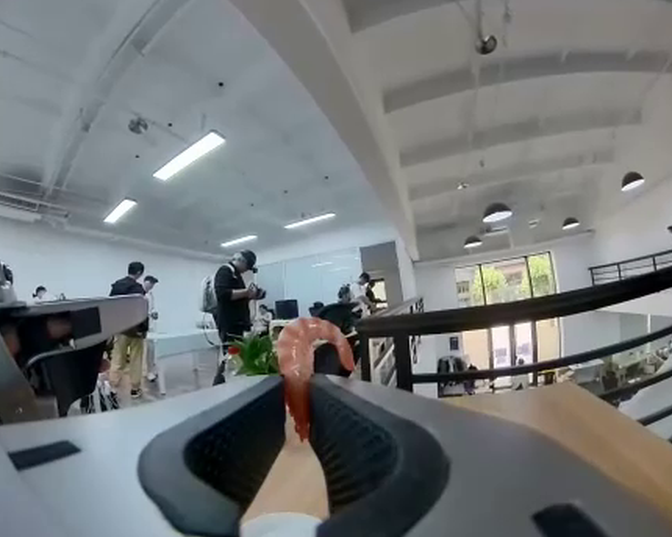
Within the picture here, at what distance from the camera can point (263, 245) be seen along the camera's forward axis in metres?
6.652

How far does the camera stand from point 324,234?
6.262 metres

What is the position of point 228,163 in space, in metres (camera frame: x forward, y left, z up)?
(3.726, 1.869, 1.904)

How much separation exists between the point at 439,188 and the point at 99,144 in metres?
6.607

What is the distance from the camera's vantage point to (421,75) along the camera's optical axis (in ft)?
8.344

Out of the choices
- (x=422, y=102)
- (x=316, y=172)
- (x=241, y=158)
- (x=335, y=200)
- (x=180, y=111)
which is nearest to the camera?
(x=180, y=111)

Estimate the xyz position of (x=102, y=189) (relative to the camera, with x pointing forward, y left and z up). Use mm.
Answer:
(3289, 4692, 1626)

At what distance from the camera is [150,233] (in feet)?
15.834

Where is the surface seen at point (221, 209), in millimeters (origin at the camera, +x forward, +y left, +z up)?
(5489, 2907, 1513)

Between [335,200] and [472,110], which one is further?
[335,200]

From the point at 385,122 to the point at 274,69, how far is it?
183.5cm

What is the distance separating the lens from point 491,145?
3719mm

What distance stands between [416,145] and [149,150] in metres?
4.631

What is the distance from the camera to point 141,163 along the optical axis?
3.041 metres

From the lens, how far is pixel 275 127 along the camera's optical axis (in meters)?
3.112

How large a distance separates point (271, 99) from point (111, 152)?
2748 millimetres

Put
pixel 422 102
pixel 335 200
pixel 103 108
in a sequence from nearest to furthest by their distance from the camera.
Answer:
pixel 103 108 < pixel 422 102 < pixel 335 200

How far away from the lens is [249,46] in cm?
177.6

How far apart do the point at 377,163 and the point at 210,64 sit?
2147mm

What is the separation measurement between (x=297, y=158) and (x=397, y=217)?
6.949 feet

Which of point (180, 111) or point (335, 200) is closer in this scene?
point (180, 111)

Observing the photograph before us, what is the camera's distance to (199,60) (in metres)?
1.747

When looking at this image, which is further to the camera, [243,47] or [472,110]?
[472,110]
